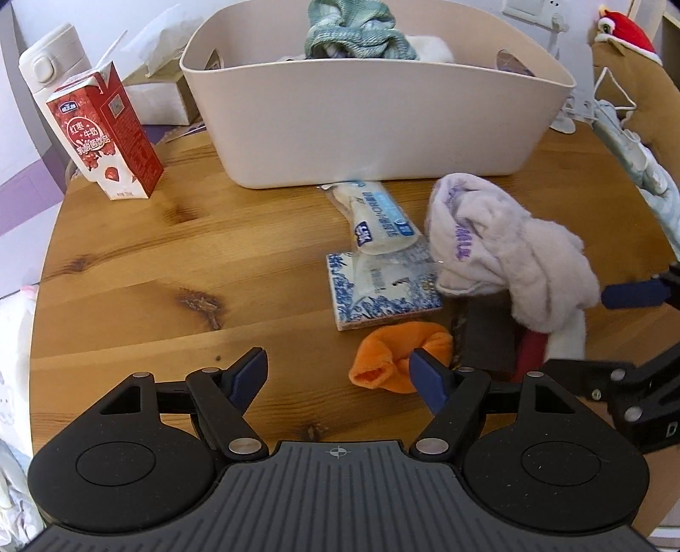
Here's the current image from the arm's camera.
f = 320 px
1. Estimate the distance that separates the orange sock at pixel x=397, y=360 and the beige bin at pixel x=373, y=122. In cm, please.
approx 14.9 cm
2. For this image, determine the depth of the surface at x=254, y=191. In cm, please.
It's roughly 24.8 cm from the lens.
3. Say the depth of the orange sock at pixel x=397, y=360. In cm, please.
Its depth is about 17.4 cm.
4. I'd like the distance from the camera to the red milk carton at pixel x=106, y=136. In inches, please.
That's 6.8 in.
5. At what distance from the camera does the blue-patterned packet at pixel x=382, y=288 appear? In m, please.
Around 0.184 m.
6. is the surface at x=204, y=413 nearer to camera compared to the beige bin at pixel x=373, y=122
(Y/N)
Y
